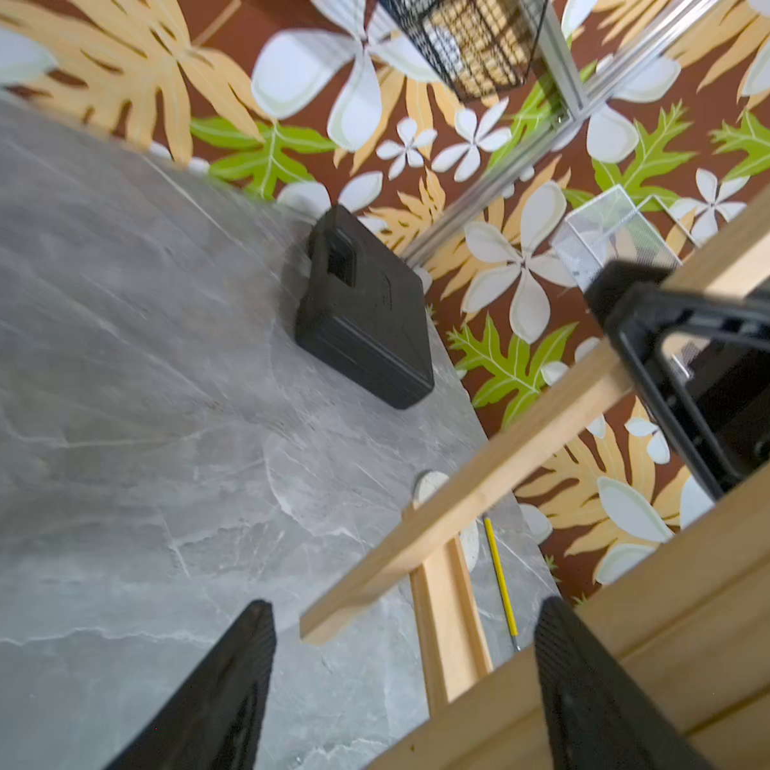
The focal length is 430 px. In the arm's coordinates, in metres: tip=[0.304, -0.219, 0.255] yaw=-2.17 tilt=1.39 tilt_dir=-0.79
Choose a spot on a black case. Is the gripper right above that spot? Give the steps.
Black case: pixel (363, 319)
Where the gripper would land: (39, 769)
Offset right in the image ~ 0.104 m
Offset up in the image ~ 0.386 m
Image right, in the arm's axes = (cos(yaw), sin(yaw)) = (cos(-2.17), sin(-2.17)) = (-0.564, -0.826)
Image up, in the arm's axes = (-sin(yaw), cos(yaw)) = (0.826, -0.564)
Move = offset right * image right + offset up * image up = 0.104 * (-0.564, -0.826) + 0.386 * (0.826, -0.564) = (0.260, -0.304) m
Goal = tip + move = (0.304, -0.219) + (0.260, -0.304) = (0.564, -0.523) m
Distance to move = sqrt(0.260**2 + (-0.304)**2) = 0.400 m
Lined up (within 0.02 m)? 0.400 >= 0.02, so no
